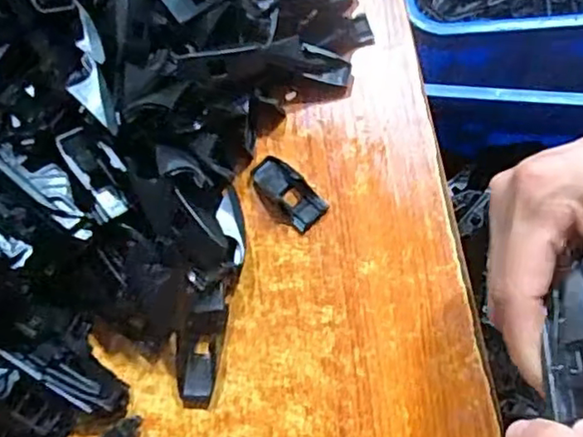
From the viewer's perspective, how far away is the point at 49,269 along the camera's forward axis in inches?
11.66

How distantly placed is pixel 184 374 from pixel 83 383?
1.62 inches

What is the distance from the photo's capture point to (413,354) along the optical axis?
286mm

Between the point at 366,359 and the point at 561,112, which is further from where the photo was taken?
the point at 561,112

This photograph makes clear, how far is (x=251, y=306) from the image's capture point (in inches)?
12.09

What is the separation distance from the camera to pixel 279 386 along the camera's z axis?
0.29 metres

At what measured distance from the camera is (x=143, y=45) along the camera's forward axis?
0.30 metres

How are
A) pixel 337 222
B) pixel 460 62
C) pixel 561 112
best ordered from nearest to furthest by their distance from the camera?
1. pixel 337 222
2. pixel 561 112
3. pixel 460 62

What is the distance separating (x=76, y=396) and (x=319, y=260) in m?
0.12

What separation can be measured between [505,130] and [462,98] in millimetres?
77

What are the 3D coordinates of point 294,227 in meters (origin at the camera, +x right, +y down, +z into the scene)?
(0.003, 0.004, 0.314)

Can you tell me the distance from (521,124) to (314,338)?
1.508 feet

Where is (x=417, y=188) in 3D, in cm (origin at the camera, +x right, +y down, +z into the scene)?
(6.3, -1.5, 30.9)

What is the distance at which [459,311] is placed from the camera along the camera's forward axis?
28.7 cm

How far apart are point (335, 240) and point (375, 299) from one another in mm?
34

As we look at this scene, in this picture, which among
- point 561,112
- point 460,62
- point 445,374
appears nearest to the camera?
point 445,374

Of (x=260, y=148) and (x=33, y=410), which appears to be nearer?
(x=33, y=410)

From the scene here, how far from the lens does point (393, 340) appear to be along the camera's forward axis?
290mm

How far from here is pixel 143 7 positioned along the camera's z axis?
31.0 centimetres

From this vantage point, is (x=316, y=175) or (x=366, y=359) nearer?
(x=366, y=359)

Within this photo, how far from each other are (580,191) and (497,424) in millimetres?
117

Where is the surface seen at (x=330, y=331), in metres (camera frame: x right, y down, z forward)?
(0.019, 0.050, 0.297)

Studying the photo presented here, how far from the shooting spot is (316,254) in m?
0.31
